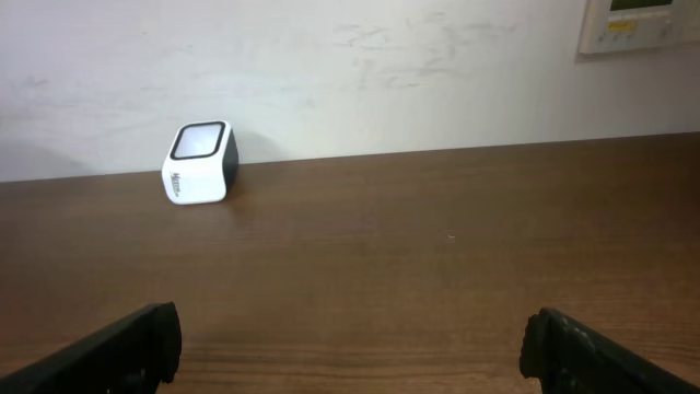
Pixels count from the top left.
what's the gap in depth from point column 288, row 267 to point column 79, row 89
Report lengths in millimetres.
207 mm.
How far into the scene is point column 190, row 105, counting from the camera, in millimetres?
601 mm.
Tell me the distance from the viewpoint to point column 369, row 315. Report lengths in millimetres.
317 mm.
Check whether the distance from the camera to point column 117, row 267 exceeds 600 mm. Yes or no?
No.
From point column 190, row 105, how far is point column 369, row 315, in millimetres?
479 mm.
